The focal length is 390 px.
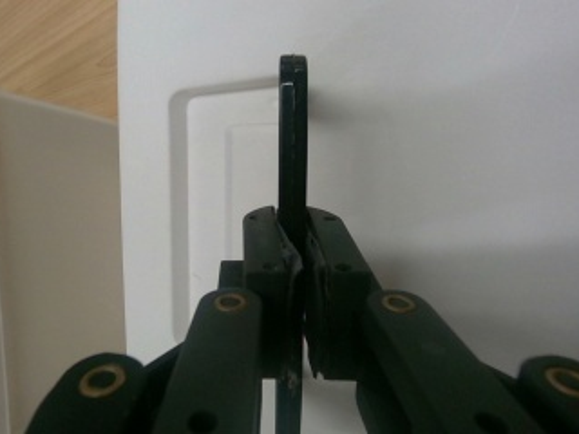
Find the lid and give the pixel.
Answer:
[458,136]

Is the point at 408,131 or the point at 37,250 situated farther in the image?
the point at 37,250

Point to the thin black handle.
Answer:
(292, 136)

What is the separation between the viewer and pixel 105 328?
0.27 metres

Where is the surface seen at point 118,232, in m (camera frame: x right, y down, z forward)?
(-0.134, 0.012, 0.297)

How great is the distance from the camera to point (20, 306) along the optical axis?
0.725 ft

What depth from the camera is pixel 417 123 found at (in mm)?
159

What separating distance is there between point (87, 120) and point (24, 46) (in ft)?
0.74

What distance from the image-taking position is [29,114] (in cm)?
25.0

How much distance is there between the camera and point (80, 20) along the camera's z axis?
36.3 centimetres

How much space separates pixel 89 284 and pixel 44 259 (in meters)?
0.04

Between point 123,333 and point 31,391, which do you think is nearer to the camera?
point 31,391

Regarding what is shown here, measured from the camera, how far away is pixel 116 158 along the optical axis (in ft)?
1.01

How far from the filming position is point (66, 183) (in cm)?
26.4

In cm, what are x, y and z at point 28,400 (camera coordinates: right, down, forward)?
(-15.3, 10.8, 21.7)

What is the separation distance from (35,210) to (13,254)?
0.107ft

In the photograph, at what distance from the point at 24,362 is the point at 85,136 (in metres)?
0.16

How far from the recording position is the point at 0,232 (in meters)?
0.22
